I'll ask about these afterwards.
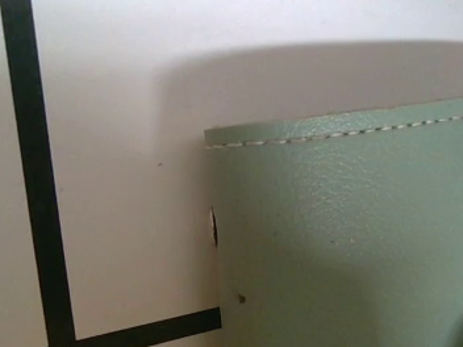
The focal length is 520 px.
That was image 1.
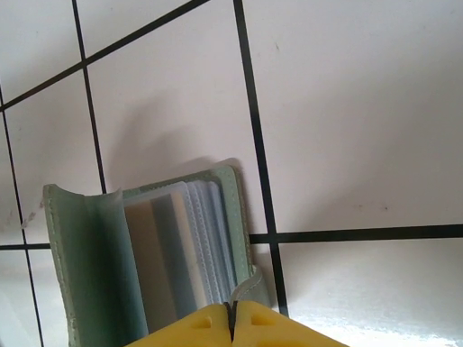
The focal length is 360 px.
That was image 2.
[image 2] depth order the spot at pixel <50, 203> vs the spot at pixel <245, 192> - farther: The spot at pixel <245, 192>
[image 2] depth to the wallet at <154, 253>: 15.4 cm
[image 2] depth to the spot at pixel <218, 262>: 14.3 cm
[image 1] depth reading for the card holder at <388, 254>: 8.5 cm
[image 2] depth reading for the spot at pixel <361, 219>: 11.9 cm
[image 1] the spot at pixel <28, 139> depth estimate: 7.8 cm
